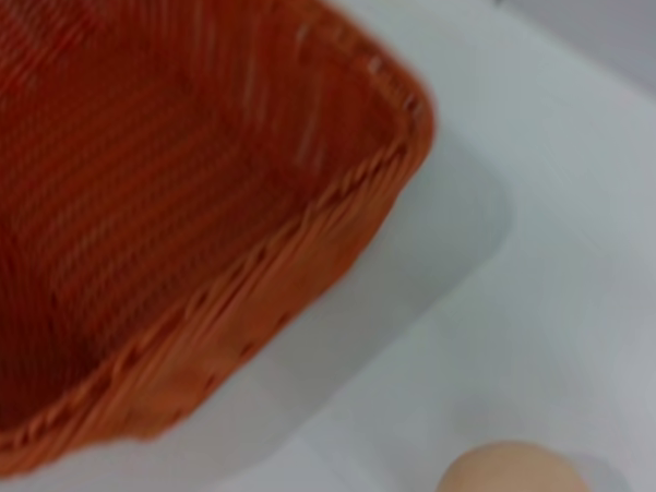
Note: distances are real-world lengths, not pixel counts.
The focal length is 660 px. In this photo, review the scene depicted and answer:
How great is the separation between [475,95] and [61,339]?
0.233 meters

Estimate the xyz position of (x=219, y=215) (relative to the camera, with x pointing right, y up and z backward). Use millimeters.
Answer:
(-53, 15, -324)

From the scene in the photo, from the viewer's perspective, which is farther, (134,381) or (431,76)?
(431,76)

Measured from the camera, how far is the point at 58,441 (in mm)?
190

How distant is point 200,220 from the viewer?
1.064 feet

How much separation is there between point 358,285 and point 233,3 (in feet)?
0.464

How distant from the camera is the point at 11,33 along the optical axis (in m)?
0.368

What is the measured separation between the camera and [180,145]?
347 millimetres

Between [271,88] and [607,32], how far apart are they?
168 mm

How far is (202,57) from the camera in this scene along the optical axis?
345mm

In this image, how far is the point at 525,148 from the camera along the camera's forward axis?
0.324 metres

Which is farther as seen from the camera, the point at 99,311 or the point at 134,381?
the point at 99,311

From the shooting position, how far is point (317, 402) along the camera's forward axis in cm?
28.7

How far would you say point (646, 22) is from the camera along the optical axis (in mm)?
308

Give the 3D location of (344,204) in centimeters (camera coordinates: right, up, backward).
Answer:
(0.5, 1.4, -21.4)

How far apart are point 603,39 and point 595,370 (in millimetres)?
166

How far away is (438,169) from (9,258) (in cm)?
21.3

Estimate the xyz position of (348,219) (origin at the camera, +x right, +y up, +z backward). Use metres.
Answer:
(0.007, 0.009, -0.219)

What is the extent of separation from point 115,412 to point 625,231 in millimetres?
227

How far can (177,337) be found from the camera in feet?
0.661
